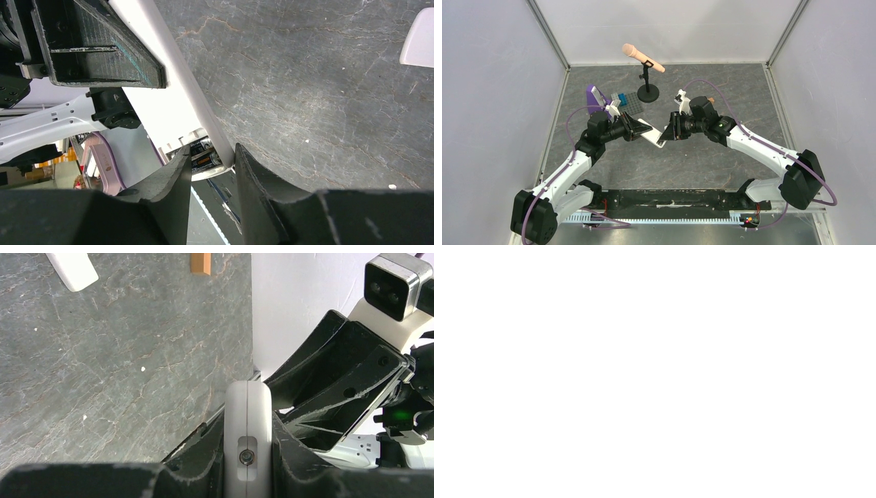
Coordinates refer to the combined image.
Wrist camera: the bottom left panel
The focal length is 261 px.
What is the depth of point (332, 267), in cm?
70.6
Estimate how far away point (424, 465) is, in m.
0.44
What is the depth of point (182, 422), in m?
0.45
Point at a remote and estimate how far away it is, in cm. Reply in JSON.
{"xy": [68, 260], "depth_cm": 23.5}
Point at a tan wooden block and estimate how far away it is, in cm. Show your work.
Pixel: (201, 258)
Edge pixels: (190, 256), (210, 258)
Size in pixels = sqrt((210 - 190)^2 + (258 - 256)^2) = 20 px
True size: about 3.4 cm
Distance from the camera = focal length * true size / size in pixels = 261 * 3.4 / 20 = 44.4 cm
